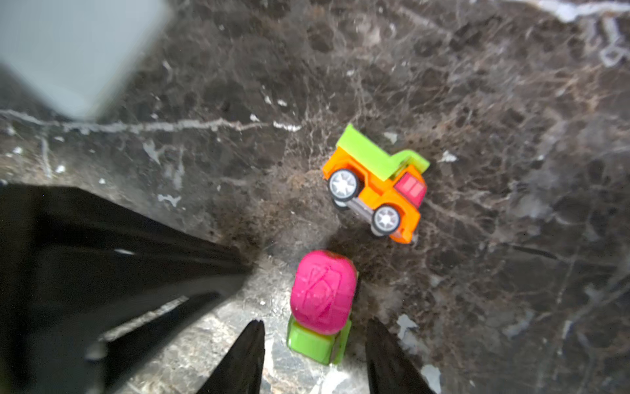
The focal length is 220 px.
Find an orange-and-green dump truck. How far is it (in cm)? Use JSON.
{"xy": [375, 184], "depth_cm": 9.2}
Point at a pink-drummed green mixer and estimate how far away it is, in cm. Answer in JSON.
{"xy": [322, 293], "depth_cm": 8.6}
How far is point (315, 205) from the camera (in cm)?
12.5
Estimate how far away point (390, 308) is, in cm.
11.3
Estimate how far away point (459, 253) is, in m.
0.11
